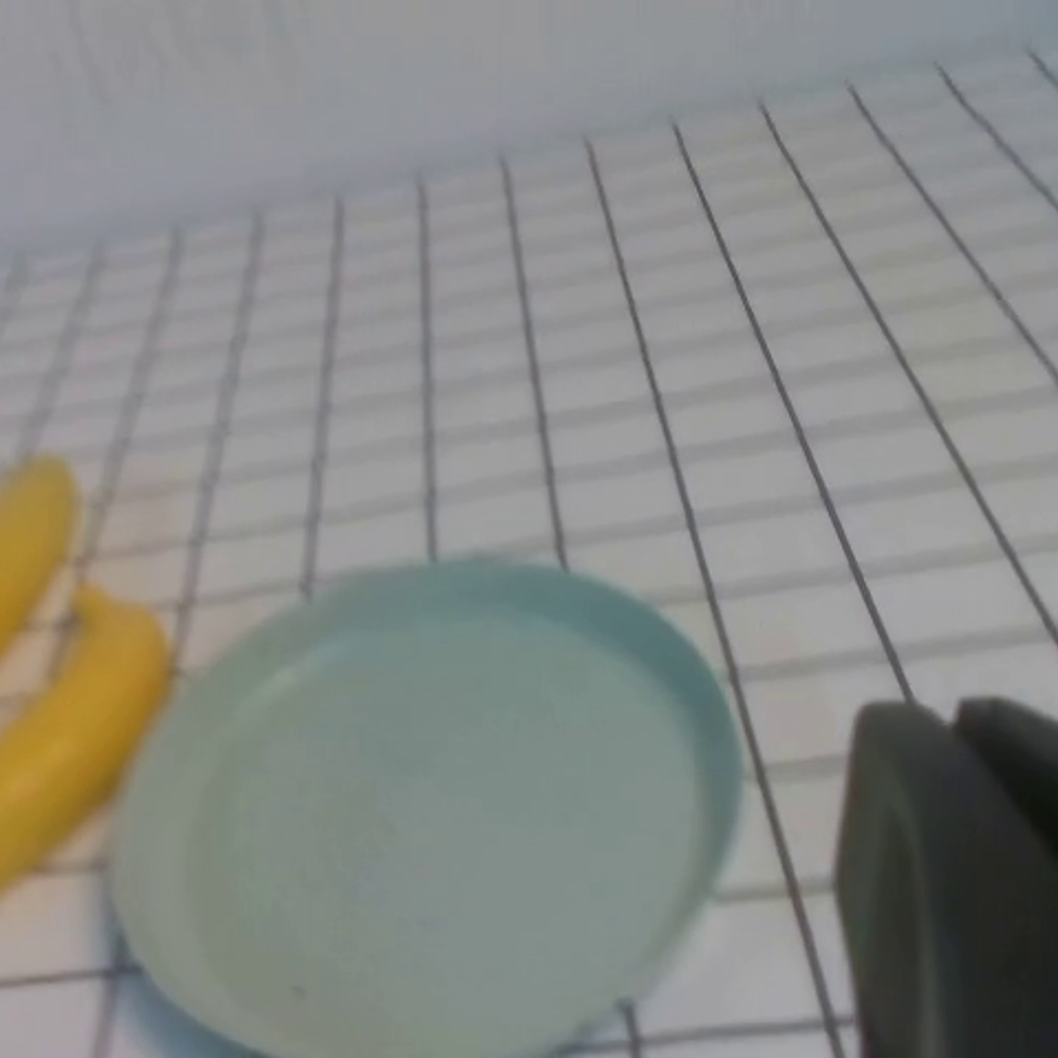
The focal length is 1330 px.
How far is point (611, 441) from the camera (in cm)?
54.6
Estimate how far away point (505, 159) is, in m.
0.80
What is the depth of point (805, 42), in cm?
76.3
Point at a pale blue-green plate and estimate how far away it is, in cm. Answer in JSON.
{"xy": [426, 827], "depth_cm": 40.3}
